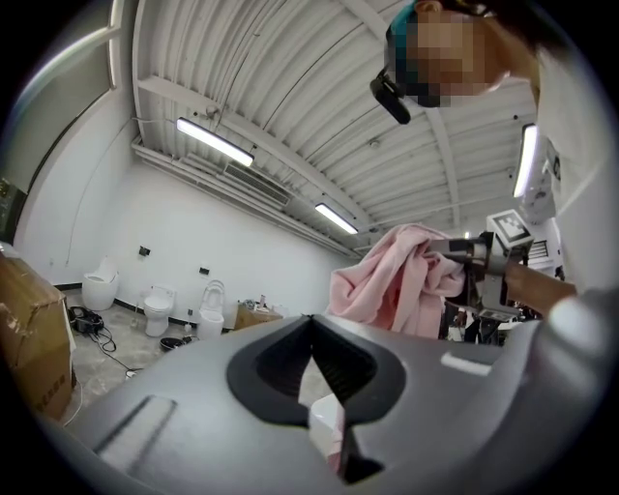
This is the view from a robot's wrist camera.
### What distance separates pixel <344, 237> from the camera, in centimetres? Reply in plain English.
Pixel <344, 237> sits 415cm from the camera.

### Say which is nearer to the lens: pixel <370, 243> or pixel <251, 259>. Reply in plain English.
Of pixel <251, 259> and pixel <370, 243>, the one nearer the lens is pixel <251, 259>.

### Depth of pixel <327, 273> from the viewer, in centimetres? Reply in plain English.
Seen from the camera, pixel <327, 273> lies at a depth of 417cm.

### Need depth of pixel <186, 223> from the camera. Use centimetres. Reply in plain English.
The camera is separated from pixel <186, 223> by 209cm.

### Say the depth of pixel <424, 164>. Use centimetres. Reply in plain English.
Pixel <424, 164> is at a depth of 152cm.

### distance from pixel <344, 237> to pixel <327, 273>, in centimetres? Reply in plain English.
In the real scene, pixel <344, 237> and pixel <327, 273> are separated by 116cm, point to point.

